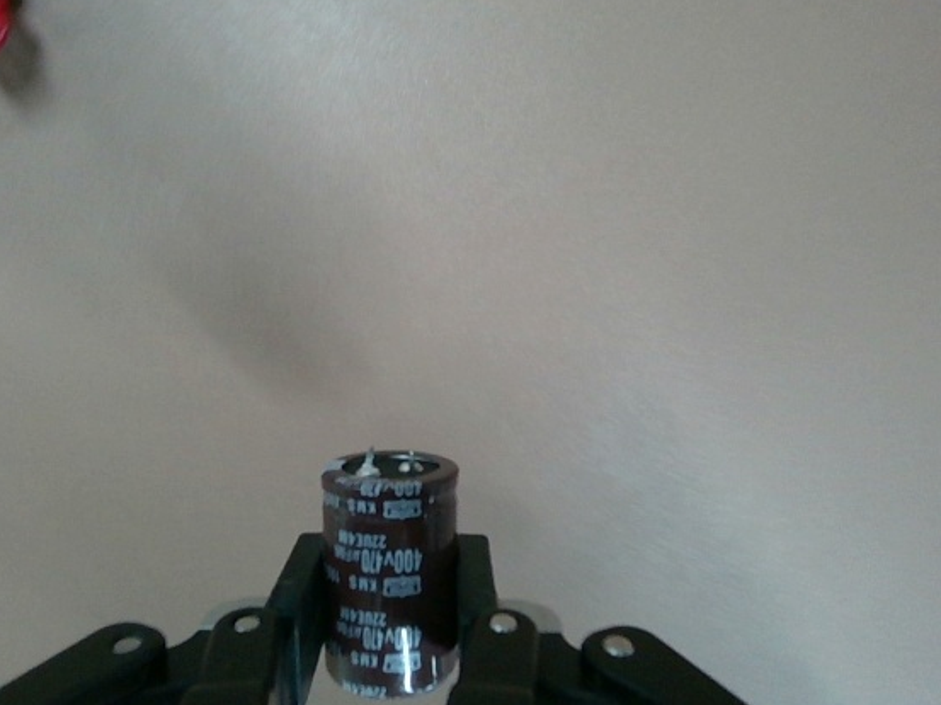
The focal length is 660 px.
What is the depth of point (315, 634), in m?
0.14
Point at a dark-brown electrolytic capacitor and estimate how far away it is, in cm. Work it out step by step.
Position in the image: (390, 566)
Opposite edges: (389, 450), (389, 697)
Apparent size = 697 - 450 = 247 px
Physical size ≈ 5.0 cm
Depth = focal length * physical size / apparent size = 660 * 5.0 / 247 = 13.4 cm
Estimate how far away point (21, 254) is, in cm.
23.6
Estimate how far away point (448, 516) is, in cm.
13.8
